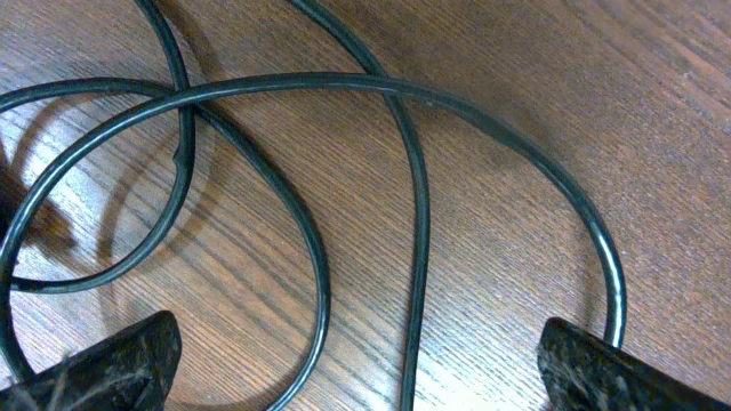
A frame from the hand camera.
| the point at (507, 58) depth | 13.6 cm |
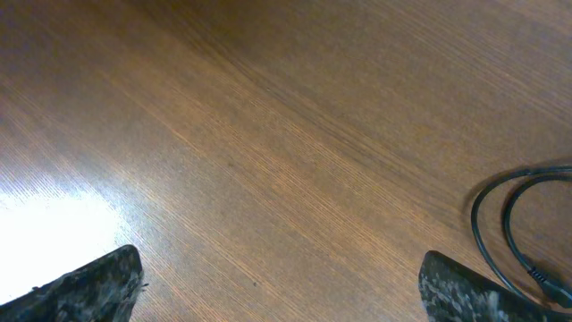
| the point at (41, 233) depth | 33.8 cm |
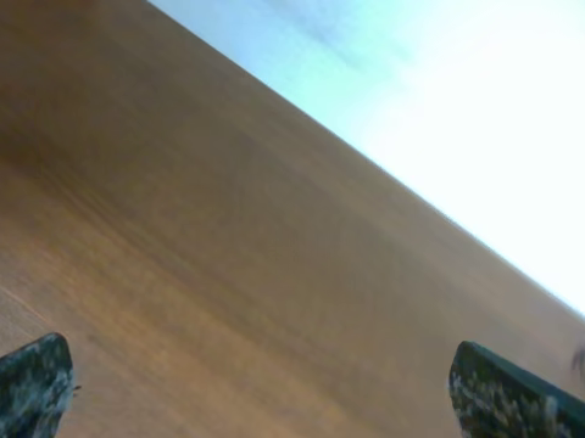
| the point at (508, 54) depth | 54.5 cm |
